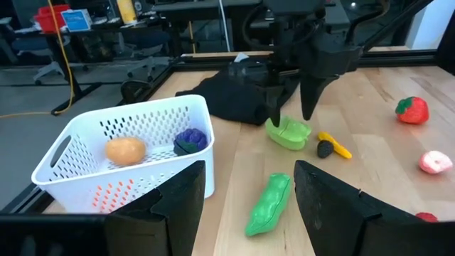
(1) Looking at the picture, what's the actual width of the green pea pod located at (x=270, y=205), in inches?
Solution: My estimate is 1.1 inches.
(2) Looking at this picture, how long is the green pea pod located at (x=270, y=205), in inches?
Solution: Somewhere around 3.2 inches.
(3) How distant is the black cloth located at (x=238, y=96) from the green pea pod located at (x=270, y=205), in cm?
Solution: The distance is about 28.9 centimetres.
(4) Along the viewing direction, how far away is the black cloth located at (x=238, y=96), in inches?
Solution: I'd estimate 19.4 inches.
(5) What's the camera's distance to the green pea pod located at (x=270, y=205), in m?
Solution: That's 0.250 metres.
